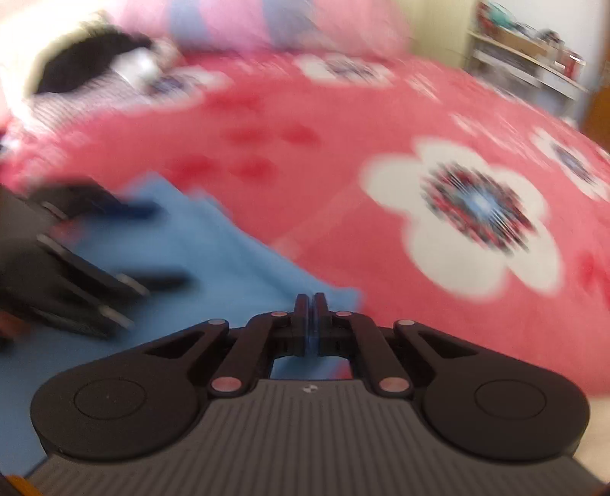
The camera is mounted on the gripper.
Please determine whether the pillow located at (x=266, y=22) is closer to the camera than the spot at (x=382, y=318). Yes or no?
No
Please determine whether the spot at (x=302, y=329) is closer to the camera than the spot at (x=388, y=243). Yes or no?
Yes
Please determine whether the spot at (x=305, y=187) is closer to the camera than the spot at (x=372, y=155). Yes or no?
Yes
